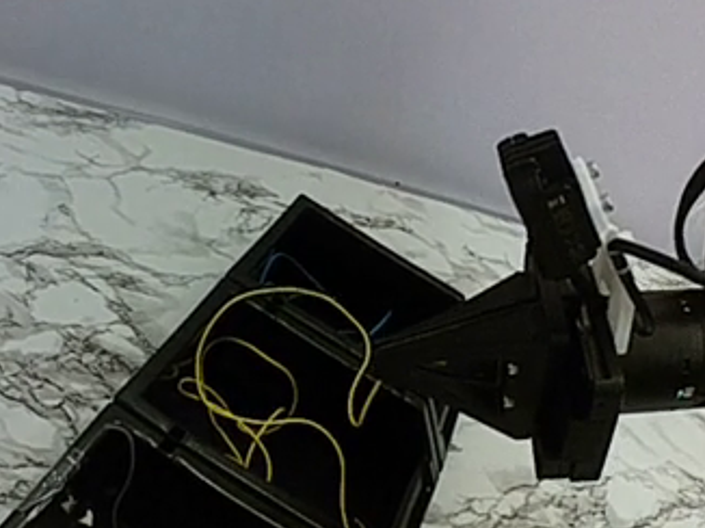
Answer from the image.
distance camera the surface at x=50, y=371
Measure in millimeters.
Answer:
416 millimeters
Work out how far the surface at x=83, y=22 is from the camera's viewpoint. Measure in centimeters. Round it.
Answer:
60 centimeters
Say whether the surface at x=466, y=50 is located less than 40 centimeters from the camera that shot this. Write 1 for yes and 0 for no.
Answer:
0
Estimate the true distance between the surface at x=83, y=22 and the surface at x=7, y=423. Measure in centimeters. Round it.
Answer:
39 centimeters
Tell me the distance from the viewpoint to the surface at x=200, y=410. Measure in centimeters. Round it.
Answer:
43 centimeters
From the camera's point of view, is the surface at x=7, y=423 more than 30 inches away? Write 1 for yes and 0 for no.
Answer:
0
